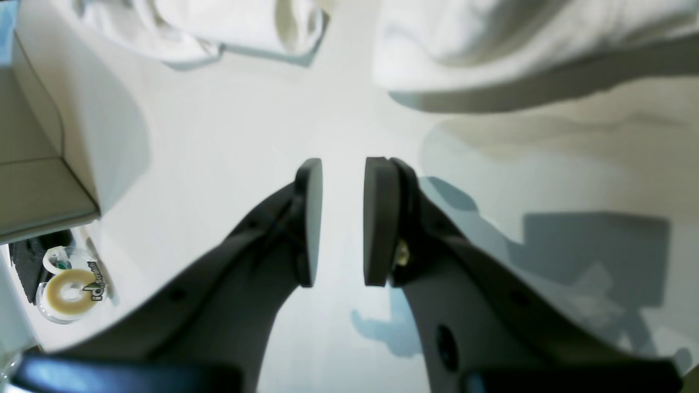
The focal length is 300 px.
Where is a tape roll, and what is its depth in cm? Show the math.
Position in the image: (69, 302)
Endpoints: (67, 270), (70, 319)
Apparent size = sqrt((70 - 67)^2 + (319 - 270)^2) = 49 px
True size: about 5.9 cm
Distance from the camera = focal length * true size / apparent size = 300 * 5.9 / 49 = 36.1 cm
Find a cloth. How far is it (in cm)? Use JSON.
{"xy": [455, 44], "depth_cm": 9.7}
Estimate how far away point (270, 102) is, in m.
0.19
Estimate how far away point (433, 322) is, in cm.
8.3
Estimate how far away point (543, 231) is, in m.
0.12
